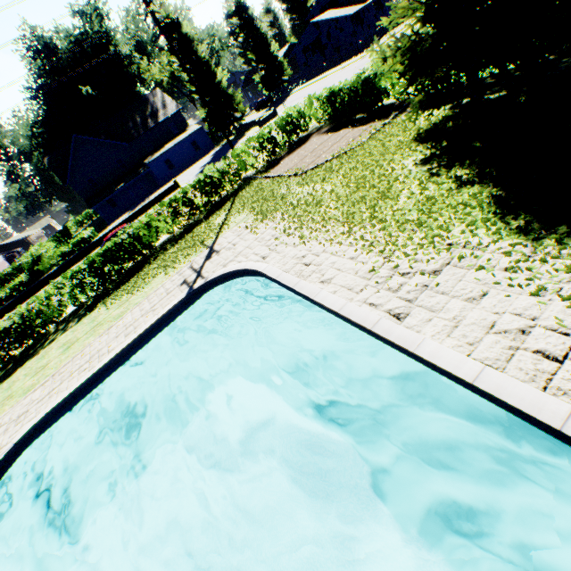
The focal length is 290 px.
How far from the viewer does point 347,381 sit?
7.58m

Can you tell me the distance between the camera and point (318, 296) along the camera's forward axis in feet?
20.3

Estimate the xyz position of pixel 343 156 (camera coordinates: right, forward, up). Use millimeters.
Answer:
(2413, 11789, 5323)

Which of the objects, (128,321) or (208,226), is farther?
(208,226)

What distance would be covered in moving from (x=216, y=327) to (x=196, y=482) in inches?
188

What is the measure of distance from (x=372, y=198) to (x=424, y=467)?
6.48 metres

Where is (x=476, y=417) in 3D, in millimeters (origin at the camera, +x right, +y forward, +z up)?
(2849, 4250, -1959)

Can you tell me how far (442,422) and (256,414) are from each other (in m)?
4.91

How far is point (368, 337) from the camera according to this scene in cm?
545

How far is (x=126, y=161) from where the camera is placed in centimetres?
4400

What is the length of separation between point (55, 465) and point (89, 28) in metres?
65.8

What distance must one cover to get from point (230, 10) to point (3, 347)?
282 feet

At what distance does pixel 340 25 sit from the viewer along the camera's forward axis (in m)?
43.5

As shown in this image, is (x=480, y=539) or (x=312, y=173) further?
(x=312, y=173)

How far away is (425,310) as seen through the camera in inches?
184

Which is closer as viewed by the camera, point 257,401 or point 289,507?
point 289,507

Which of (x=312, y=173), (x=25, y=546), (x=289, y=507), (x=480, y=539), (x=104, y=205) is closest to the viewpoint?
(x=480, y=539)

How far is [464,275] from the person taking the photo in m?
4.78

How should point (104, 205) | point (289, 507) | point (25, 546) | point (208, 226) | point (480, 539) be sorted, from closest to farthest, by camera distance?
1. point (480, 539)
2. point (289, 507)
3. point (25, 546)
4. point (208, 226)
5. point (104, 205)

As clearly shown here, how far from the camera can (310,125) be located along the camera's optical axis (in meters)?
19.5

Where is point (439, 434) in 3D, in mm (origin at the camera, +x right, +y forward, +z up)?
(3024, 5609, -2936)

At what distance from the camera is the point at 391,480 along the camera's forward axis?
5473 mm

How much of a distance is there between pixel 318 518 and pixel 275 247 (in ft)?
22.3
